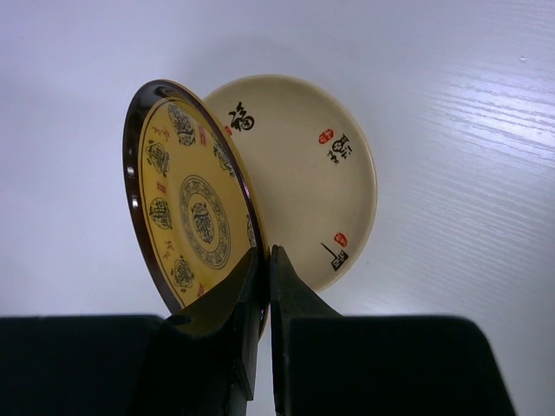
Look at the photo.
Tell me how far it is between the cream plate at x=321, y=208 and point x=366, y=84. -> 8.3 centimeters
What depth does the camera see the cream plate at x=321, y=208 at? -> 22.2 centimeters
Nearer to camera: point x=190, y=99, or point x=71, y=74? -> point x=190, y=99
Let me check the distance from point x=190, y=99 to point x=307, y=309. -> 12.1 centimeters
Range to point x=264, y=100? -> 22.7 centimeters
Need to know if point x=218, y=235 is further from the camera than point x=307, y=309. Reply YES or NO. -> YES
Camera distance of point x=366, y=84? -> 21.5 centimeters
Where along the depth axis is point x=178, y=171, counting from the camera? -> 19.3 centimeters
